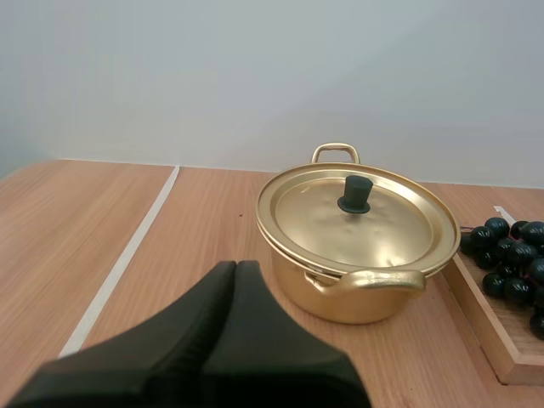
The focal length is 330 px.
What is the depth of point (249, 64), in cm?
42.0
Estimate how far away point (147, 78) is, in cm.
43.2
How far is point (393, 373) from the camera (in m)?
0.243
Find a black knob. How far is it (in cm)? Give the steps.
Location: (355, 195)
Endpoints: (352, 213), (357, 175)
Size in pixels = √((357 − 352)² + (213 − 175)²) = 38 px
Real size ≈ 3.3 cm
Depth = focal length × real size ÷ size in pixels = 330 × 3.3 ÷ 38 = 28.7 cm
